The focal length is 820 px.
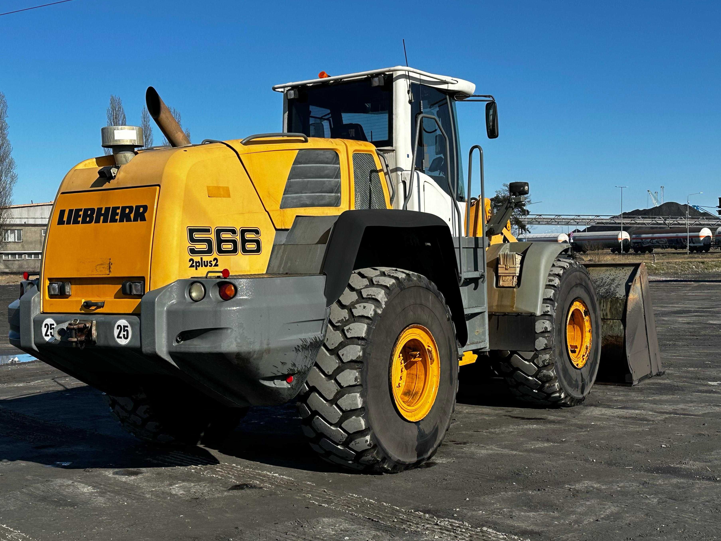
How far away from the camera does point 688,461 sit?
18.9 ft

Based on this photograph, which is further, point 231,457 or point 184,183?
point 231,457

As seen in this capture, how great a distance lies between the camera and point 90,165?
18.1ft

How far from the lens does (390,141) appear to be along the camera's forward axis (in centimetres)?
655

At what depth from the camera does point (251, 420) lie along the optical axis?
296 inches

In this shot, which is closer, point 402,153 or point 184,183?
point 184,183

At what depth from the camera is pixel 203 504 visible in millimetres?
4860

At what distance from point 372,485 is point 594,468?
5.08ft

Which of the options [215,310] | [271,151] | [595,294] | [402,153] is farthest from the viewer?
[595,294]

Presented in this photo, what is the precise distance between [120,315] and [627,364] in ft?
20.0

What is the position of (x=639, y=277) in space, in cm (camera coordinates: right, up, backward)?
(314, -8, -932)

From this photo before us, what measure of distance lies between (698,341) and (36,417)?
34.8 feet

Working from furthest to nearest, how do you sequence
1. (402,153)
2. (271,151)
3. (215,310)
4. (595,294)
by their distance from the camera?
(595,294) > (402,153) > (271,151) > (215,310)

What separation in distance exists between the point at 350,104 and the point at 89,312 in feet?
9.39

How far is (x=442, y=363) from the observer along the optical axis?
5.88 metres

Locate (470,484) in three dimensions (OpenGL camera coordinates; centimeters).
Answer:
(69, -135, -521)

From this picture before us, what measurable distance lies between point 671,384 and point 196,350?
21.3 feet

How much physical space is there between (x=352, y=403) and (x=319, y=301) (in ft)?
2.16

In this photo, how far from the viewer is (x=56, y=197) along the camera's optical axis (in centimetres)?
547

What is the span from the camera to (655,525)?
437cm

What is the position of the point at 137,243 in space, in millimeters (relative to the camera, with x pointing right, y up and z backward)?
(-1344, 164, -4931)

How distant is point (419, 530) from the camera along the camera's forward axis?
4.31m

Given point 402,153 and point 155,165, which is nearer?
point 155,165
